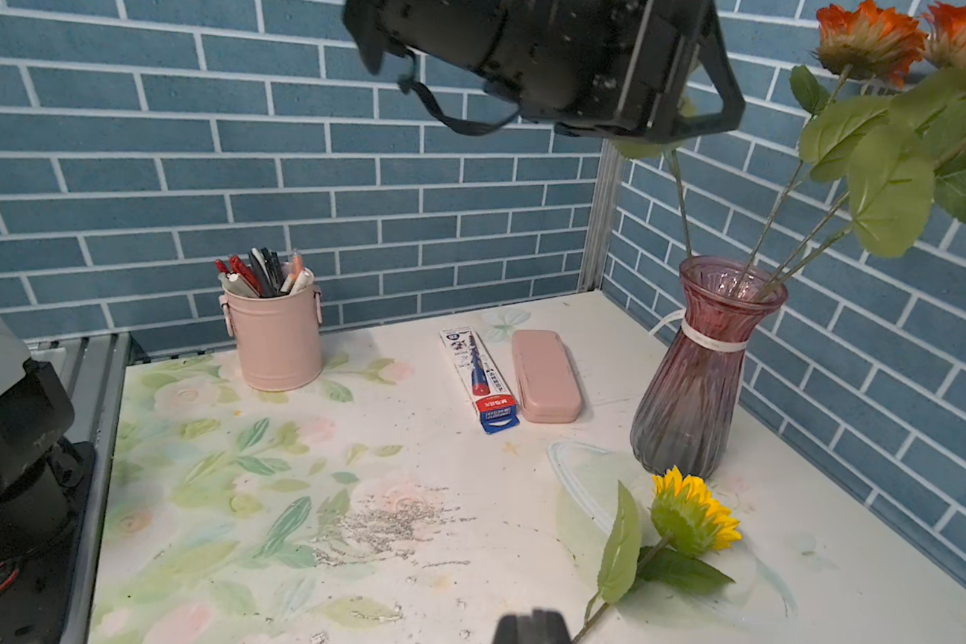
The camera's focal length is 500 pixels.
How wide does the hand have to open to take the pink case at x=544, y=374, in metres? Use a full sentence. The width across the pink case at x=544, y=374 works out to 0.079 meters.
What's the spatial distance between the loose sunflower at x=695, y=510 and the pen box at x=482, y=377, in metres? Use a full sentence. The distance from the loose sunflower at x=695, y=510 to the pen box at x=482, y=377 is 0.297 meters.
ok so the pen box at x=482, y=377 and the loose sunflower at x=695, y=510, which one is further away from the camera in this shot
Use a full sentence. Of the pen box at x=482, y=377 and the loose sunflower at x=695, y=510, the one farther from the camera is the pen box.
